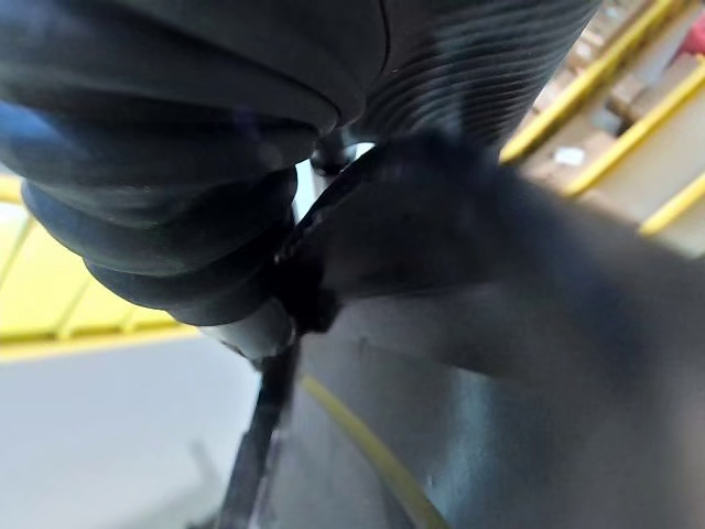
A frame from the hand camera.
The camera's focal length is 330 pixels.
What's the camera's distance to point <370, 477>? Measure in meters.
0.079 meters.
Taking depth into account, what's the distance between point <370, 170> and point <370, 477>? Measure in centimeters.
Straight line: 7.3 centimeters.
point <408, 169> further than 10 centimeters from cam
no
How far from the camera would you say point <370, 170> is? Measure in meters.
I'd estimate 0.079 meters.
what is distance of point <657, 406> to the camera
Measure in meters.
0.044 meters or so.
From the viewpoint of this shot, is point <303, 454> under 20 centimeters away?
yes
